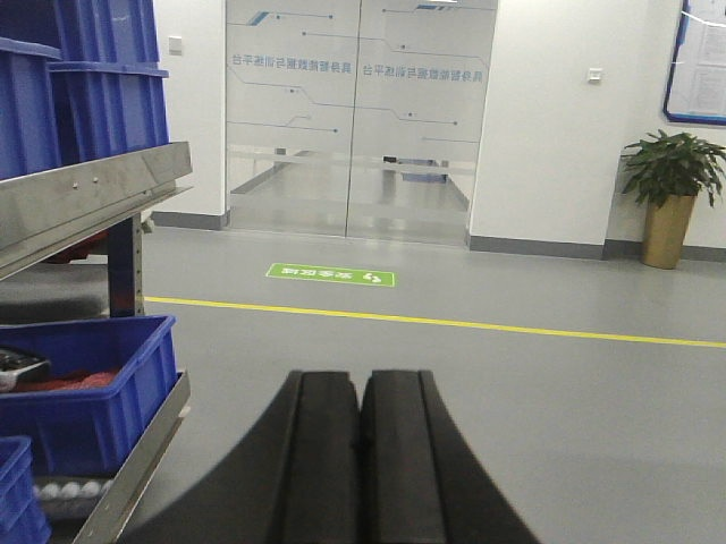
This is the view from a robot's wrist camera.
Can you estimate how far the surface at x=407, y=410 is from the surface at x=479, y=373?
221 cm
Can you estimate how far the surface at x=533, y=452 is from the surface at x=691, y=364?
114 cm
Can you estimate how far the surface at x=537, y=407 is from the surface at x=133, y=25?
173 cm
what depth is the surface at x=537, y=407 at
About 199 cm.
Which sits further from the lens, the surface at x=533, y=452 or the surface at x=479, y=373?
I think the surface at x=479, y=373.
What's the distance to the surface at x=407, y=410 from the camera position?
It's roughly 10 cm from the lens.
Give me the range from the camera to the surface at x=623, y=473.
Somewhere near 166 cm.
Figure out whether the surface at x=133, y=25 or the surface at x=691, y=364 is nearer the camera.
The surface at x=133, y=25, I think.
